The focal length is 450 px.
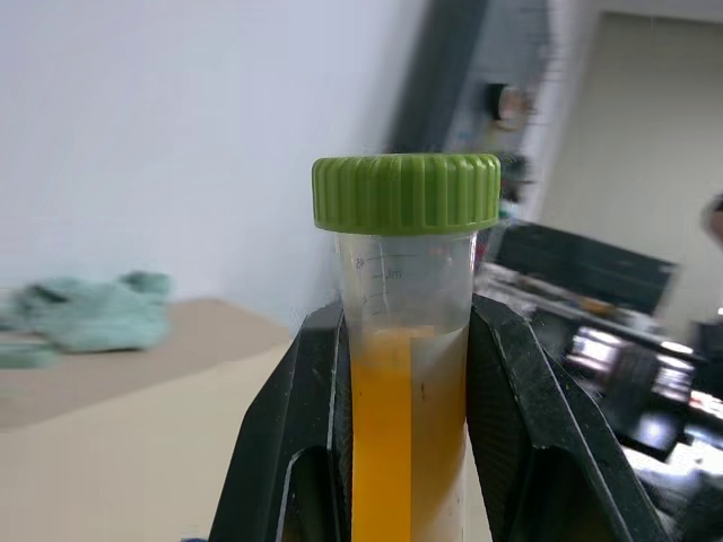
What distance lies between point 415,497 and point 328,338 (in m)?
0.037

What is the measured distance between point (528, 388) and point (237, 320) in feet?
2.375

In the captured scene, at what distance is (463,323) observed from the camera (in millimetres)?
81

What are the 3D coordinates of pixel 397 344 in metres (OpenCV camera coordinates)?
(0.006, 0.013, 0.080)

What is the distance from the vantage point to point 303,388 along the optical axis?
68 mm

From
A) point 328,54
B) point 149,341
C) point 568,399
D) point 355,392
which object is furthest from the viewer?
point 328,54

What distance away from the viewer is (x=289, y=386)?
6.9 centimetres

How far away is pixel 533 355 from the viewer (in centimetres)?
7.1

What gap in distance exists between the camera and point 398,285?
3.01 inches

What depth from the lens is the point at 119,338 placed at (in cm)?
52.9

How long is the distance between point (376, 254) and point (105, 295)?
0.583m

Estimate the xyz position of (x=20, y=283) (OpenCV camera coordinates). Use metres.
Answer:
(-0.398, 0.012, 0.517)

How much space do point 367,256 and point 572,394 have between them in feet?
0.123

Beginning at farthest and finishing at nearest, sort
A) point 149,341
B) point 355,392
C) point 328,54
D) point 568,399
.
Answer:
point 328,54 > point 149,341 > point 355,392 > point 568,399

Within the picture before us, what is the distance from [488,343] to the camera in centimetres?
7.6

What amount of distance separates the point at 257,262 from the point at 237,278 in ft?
0.179

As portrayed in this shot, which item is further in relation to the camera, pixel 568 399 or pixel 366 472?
pixel 366 472

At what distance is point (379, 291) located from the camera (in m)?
0.078

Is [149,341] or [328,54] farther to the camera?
[328,54]

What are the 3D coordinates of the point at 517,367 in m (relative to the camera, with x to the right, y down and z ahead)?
(0.024, 0.014, 0.068)

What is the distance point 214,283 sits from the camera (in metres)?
0.802

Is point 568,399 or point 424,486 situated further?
point 424,486

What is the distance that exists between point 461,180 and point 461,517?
0.217 feet
